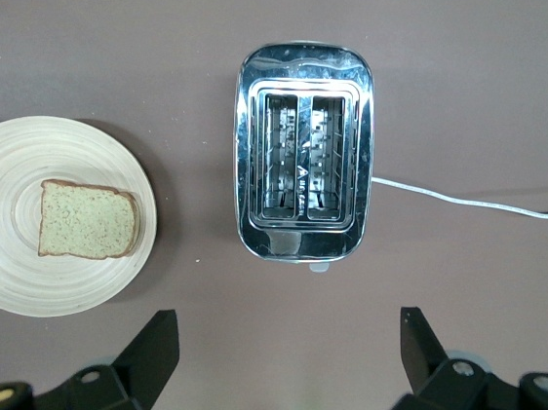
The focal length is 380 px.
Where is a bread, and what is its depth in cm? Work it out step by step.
Pixel: (86, 220)
Edge pixels: (42, 217), (140, 224)
Span in pixels = √((140 − 42)² + (224 − 217)²) = 98 px
Real span ≈ 15.3 cm
Distance from the camera = focal length × real span / span in pixels = 380 × 15.3 / 98 = 59.3 cm
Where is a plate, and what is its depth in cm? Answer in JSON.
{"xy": [58, 148], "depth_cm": 56.3}
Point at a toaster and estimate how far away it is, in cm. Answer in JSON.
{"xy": [303, 167], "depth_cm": 42.2}
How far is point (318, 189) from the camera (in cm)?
46.9
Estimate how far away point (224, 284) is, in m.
0.625
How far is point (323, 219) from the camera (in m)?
0.434
